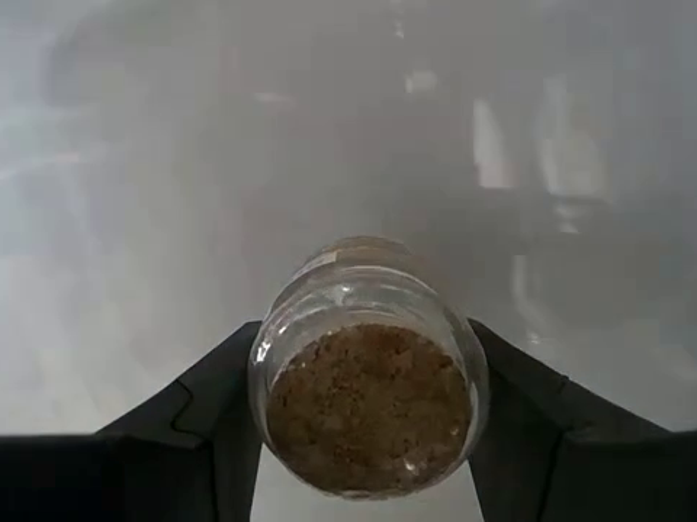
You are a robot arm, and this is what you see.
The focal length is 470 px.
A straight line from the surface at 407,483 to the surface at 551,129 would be 9.8 cm long.
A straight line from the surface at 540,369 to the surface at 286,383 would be 4.3 cm long.
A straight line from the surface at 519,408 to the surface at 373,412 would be 2.2 cm long.
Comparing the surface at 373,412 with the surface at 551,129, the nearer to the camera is the surface at 373,412.
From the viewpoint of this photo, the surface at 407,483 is 7.7 cm away.
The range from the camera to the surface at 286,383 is 7.3 cm.
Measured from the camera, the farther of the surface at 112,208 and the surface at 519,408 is the surface at 112,208.
